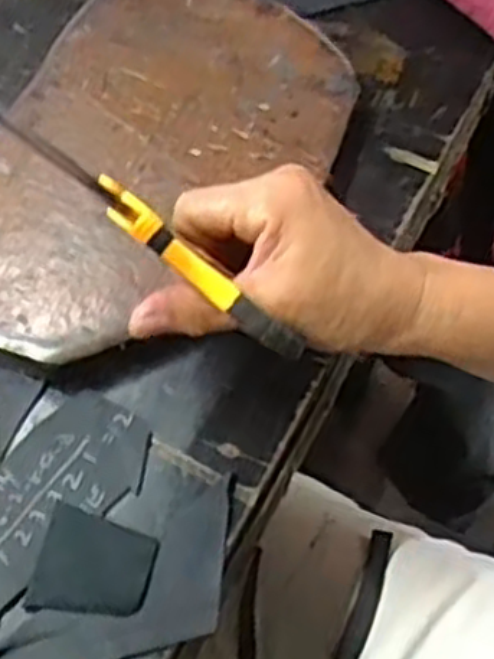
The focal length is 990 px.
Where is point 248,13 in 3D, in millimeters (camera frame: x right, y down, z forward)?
(1, -186, 573)

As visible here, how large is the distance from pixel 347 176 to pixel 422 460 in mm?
583

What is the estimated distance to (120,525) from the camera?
43.0cm

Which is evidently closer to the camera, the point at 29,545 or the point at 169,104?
the point at 29,545

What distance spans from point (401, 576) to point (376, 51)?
303mm

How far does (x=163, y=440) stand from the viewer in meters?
0.45

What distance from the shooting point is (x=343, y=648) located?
0.50 m

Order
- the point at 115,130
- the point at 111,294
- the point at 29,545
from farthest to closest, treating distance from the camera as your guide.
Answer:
1. the point at 115,130
2. the point at 111,294
3. the point at 29,545

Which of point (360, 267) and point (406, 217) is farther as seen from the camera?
point (406, 217)

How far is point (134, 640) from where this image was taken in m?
0.41

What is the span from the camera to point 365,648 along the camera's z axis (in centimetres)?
50.8

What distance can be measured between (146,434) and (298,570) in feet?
0.38

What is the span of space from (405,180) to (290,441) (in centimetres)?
16.6

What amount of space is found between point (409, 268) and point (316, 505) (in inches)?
6.40

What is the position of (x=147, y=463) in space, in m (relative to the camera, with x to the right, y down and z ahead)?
(-0.044, 0.059, 0.446)

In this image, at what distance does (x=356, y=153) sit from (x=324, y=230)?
143 millimetres

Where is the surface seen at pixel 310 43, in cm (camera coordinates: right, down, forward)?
(3.7, -16.5, 56.3)

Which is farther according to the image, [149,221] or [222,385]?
[222,385]

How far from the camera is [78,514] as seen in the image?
43.1cm

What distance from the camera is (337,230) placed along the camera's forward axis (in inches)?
16.39

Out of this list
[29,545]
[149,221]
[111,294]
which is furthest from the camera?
[111,294]

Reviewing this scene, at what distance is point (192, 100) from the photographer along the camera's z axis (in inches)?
21.29

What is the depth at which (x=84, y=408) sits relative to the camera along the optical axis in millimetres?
457
